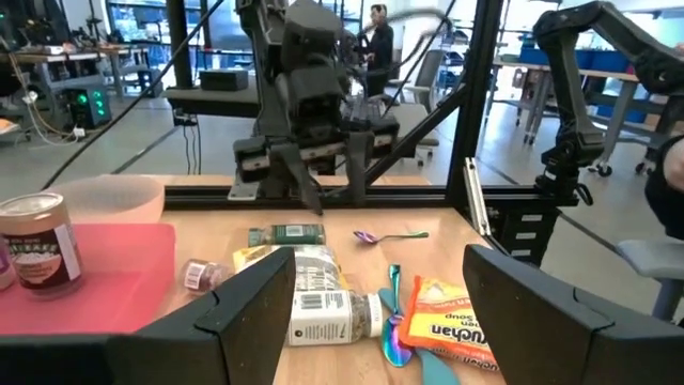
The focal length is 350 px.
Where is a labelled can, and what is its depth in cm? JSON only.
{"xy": [36, 230], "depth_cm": 36.6}
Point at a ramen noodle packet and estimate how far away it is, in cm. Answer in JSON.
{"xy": [440, 329], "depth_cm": 34.8}
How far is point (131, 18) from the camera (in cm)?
483.4
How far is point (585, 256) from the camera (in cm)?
214.6
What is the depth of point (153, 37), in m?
4.984
